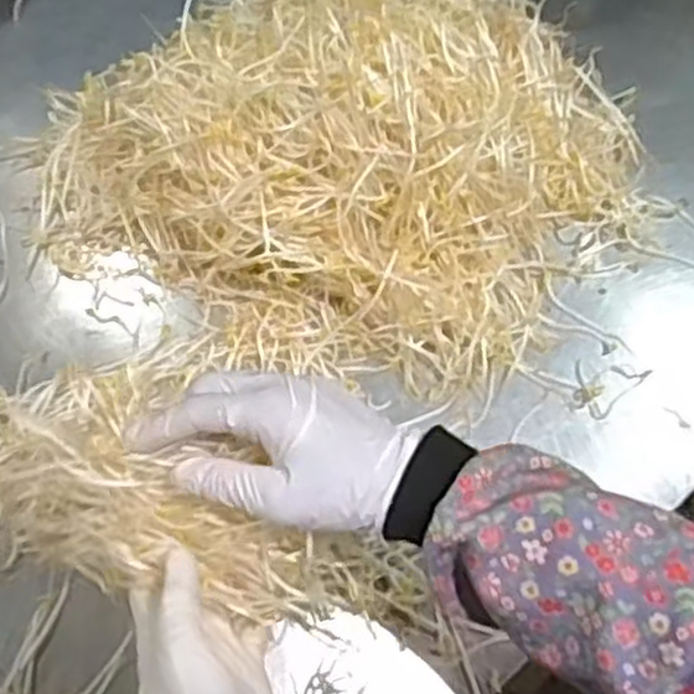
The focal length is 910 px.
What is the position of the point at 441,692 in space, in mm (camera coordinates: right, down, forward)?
(57, 214, 583)

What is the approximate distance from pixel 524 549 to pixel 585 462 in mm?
252

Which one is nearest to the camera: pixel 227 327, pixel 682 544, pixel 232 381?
pixel 682 544

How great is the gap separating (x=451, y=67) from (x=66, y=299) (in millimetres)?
323

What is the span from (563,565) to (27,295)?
1.390 feet

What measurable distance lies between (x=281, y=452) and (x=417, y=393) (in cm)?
23.0

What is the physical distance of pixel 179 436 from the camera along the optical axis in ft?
1.50

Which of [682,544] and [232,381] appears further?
[232,381]

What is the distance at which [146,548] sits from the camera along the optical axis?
0.46m

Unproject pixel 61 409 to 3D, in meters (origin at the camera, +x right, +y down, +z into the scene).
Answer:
(-0.193, 0.042, 0.601)

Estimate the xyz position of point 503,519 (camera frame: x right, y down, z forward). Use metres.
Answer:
(0.068, 0.076, 0.411)

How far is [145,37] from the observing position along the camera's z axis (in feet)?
2.35

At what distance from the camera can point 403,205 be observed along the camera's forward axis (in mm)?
642

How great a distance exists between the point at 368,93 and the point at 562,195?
0.17 m

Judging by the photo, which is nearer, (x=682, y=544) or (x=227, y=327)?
(x=682, y=544)

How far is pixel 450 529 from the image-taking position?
409 mm

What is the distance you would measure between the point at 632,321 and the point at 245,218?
0.30 meters

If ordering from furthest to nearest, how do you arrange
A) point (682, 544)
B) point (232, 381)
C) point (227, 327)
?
point (227, 327), point (232, 381), point (682, 544)

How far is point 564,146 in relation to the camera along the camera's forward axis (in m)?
0.68

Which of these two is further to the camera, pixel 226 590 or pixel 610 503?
pixel 226 590

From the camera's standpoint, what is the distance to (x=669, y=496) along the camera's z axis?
0.65 metres

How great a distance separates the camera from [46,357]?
628 mm

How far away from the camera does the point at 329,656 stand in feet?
1.91
